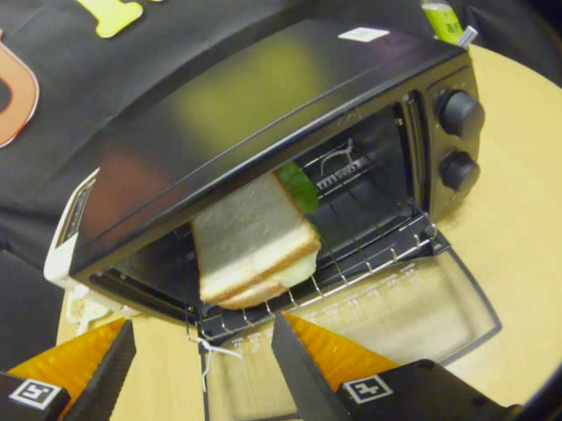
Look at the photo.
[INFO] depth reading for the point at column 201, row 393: 9 inches
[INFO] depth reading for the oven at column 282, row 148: 6 inches
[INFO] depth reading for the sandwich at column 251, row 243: 8 inches
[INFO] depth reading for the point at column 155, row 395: 10 inches
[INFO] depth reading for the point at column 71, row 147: 20 inches
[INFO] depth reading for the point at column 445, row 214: 10 inches
